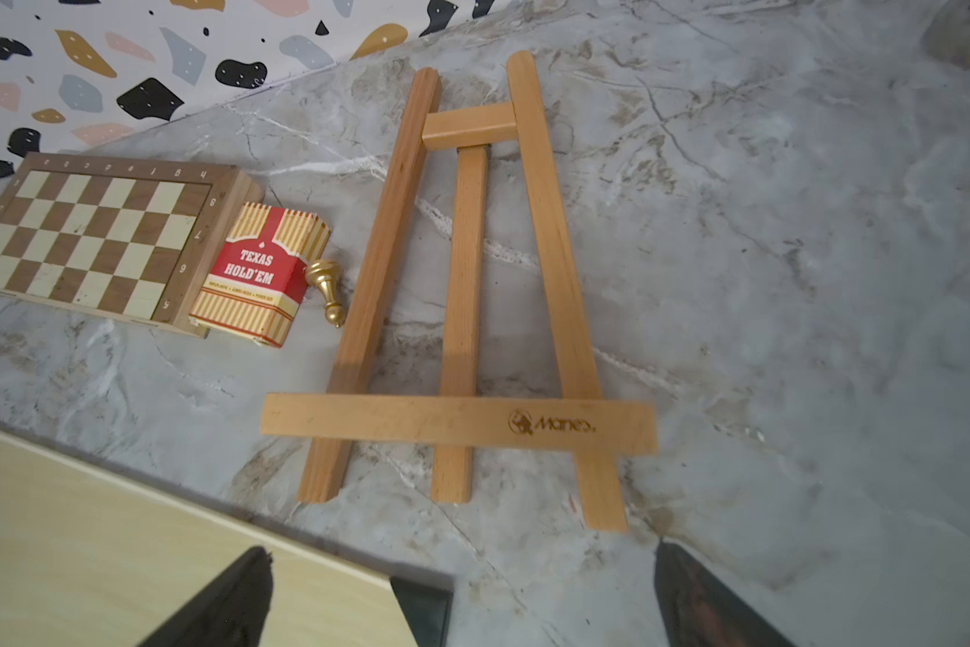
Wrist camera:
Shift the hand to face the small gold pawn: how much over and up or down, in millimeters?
Left 94 mm / up 3 mm.

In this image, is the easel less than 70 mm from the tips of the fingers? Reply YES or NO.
NO.

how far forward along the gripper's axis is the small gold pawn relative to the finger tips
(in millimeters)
185 mm.

